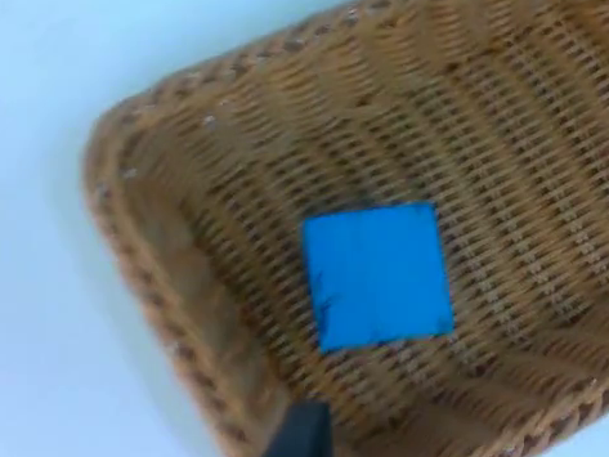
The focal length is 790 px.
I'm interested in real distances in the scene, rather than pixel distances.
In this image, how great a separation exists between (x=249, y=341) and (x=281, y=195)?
6.6 centimetres

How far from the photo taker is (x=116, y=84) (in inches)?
14.33

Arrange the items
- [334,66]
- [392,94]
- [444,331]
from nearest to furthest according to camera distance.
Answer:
[444,331], [334,66], [392,94]

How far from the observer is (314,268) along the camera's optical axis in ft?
0.945

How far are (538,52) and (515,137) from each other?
0.043 meters

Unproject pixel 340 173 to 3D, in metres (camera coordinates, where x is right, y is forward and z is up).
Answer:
(0.016, 0.350, 0.025)

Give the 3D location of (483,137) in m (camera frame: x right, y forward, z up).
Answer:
(0.081, 0.355, 0.042)

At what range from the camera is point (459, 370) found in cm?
33.8

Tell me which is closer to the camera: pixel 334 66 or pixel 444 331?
pixel 444 331

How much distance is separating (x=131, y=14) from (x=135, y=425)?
0.184 metres

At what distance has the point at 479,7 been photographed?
340 millimetres

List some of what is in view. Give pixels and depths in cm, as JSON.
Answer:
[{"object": "blue cube", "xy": [376, 273], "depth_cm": 28.7}]

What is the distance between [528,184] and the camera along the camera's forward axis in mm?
351

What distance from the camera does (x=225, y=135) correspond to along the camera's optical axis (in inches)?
13.15

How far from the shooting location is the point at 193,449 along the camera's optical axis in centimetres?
34.1

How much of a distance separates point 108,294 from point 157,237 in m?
0.063

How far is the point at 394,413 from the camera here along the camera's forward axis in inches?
13.14

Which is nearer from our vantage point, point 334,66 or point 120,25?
point 334,66
